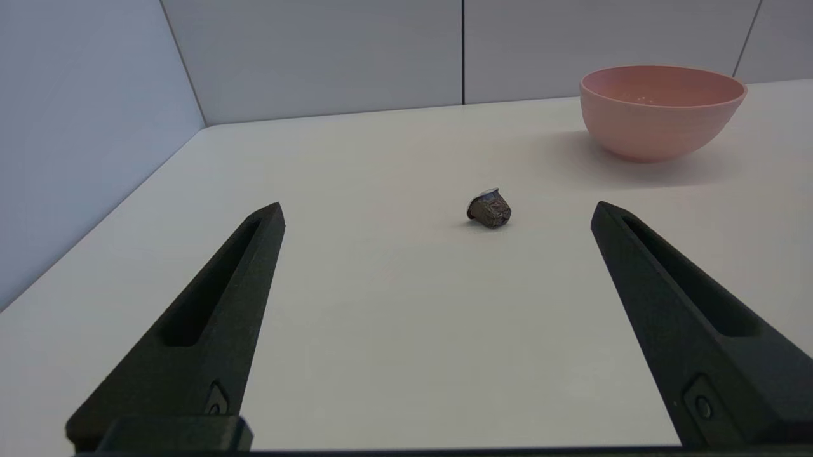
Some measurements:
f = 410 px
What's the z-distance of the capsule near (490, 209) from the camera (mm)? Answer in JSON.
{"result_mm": 345}
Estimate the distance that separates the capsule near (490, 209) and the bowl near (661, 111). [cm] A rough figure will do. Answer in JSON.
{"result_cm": 18}
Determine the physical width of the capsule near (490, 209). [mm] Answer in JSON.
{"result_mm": 30}
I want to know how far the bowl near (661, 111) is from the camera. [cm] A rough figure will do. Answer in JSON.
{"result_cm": 36}
